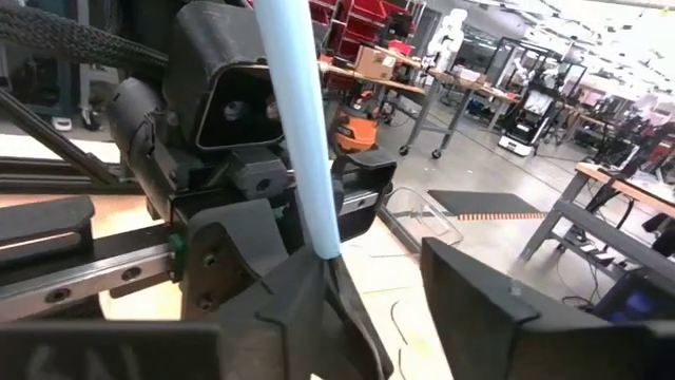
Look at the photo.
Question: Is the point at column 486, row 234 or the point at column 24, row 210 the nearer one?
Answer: the point at column 24, row 210

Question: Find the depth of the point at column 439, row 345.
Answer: 19.1 inches

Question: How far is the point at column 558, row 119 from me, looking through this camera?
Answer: 219.2 inches

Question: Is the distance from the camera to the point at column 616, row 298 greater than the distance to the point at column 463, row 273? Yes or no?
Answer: yes

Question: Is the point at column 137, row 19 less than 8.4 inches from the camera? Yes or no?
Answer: yes

